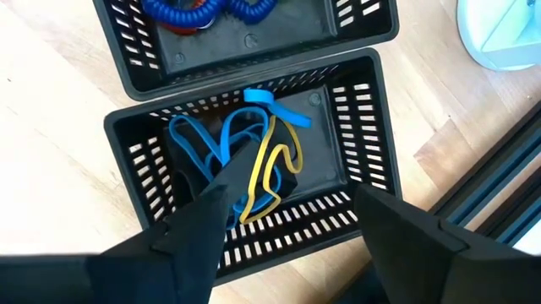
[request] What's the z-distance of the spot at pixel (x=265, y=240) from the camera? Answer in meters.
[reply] 0.187
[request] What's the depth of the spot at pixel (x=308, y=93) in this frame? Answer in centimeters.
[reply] 20.8
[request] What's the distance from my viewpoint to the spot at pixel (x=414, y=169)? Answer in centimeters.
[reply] 24.0
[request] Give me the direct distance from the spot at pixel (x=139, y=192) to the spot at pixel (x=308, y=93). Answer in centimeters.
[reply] 13.4
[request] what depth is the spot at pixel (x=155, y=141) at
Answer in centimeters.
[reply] 18.3
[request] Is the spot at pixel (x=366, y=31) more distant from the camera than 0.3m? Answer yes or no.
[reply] no
